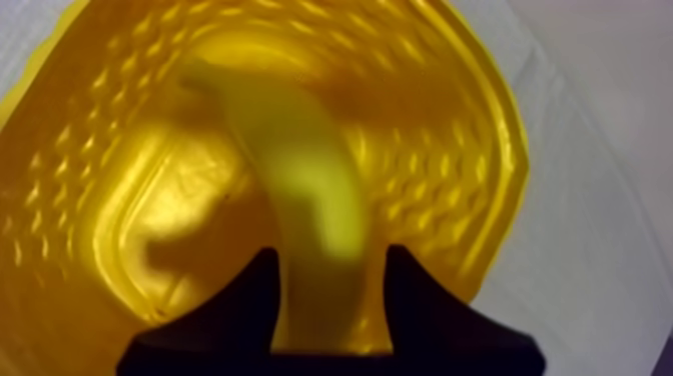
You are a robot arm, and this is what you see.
**is the camera less than 74cm away from the point at x=597, y=129
True or false?**
True

**is the camera less than 70cm away from the point at x=632, y=350
True or false?**
True

**is the camera less than 68cm away from the point at x=564, y=290
True or false?**
True

**is the camera less than 20cm away from the point at x=574, y=154
True or false?**
False

**is the camera less than 60cm away from the point at x=624, y=306
True or false?**
True

